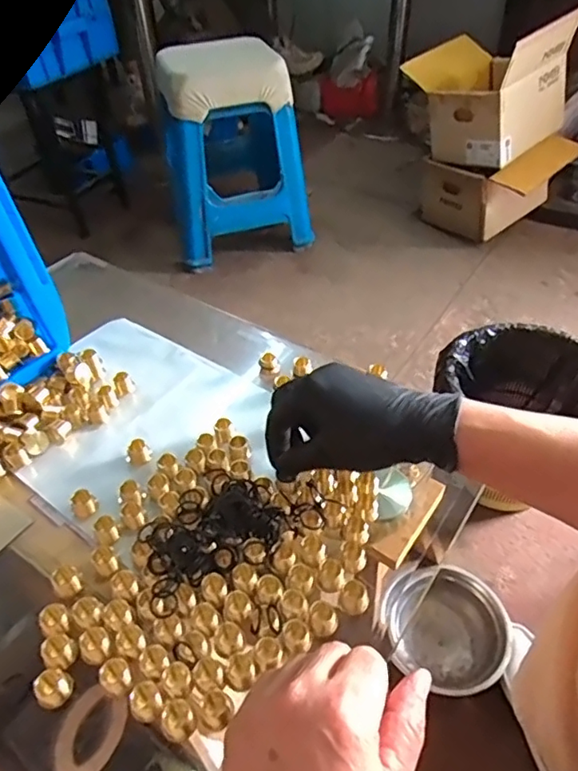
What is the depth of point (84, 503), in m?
0.448
